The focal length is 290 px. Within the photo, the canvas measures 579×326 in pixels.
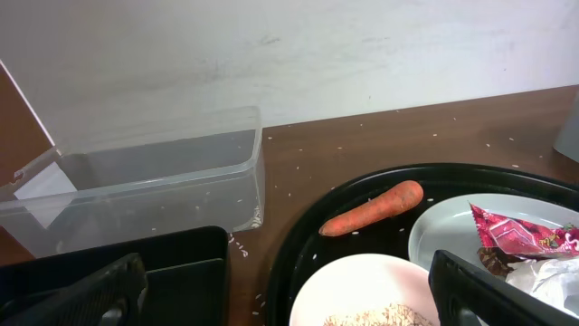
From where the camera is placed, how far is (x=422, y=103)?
0.609m

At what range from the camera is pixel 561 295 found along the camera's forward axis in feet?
0.683

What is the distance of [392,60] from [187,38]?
39.0 centimetres

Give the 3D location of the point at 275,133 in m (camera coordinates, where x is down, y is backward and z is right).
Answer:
(-0.061, -0.599, -0.030)

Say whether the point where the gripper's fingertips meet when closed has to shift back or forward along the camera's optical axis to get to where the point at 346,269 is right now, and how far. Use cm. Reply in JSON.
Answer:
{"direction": "forward", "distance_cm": 14.1}

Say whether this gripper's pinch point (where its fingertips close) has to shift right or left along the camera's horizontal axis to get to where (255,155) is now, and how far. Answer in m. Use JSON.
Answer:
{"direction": "left", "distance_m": 0.037}

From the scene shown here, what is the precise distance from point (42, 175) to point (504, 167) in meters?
0.611

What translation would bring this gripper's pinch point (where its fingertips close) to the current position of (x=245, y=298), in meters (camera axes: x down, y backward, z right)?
(0.096, -0.186, -0.042)

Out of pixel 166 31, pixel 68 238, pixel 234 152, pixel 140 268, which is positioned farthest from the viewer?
pixel 166 31

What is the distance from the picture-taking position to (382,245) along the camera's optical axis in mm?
307

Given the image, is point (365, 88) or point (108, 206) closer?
point (108, 206)

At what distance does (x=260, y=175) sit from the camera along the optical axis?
14.09 inches

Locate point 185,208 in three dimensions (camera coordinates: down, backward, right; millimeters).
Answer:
(51, -328, -118)

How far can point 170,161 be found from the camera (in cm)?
49.3

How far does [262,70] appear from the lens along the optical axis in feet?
1.887

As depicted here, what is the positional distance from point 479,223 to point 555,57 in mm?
537

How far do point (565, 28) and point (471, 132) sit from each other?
0.289 meters

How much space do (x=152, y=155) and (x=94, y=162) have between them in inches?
3.87

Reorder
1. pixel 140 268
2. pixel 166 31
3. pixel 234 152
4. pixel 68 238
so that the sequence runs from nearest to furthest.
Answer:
pixel 140 268 → pixel 68 238 → pixel 234 152 → pixel 166 31

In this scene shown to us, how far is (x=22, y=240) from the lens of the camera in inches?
13.51

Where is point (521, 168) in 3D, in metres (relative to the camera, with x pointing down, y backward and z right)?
(0.007, -0.386, 0.307)

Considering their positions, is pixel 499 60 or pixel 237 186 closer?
pixel 237 186

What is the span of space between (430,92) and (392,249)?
418 mm

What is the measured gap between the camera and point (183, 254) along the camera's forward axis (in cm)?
32.3

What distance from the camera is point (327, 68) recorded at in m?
0.573

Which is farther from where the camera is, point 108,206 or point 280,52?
point 280,52

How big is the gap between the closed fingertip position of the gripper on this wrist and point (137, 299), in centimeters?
4.8
